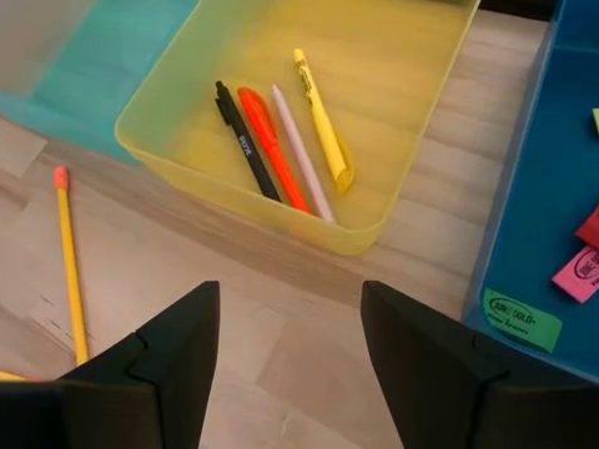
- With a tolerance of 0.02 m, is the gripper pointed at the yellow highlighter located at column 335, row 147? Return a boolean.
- False
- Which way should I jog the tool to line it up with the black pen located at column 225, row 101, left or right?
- Left.
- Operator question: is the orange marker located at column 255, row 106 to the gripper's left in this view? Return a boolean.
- True
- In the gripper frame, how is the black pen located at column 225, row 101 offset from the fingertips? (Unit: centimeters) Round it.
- 4 cm left, then 3 cm up, then 25 cm forward.
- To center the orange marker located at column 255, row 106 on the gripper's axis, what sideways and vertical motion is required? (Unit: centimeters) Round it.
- 2 cm left, then 3 cm up.
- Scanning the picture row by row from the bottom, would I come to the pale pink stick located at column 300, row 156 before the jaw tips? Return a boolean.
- False.
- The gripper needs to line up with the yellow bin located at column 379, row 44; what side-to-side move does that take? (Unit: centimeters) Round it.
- 9 cm right.
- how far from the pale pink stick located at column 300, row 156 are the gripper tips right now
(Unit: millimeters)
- ~208 mm.
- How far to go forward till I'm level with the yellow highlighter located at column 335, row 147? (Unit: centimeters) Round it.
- ~20 cm.
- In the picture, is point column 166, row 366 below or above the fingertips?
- Below.
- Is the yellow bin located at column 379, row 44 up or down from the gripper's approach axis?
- Up.
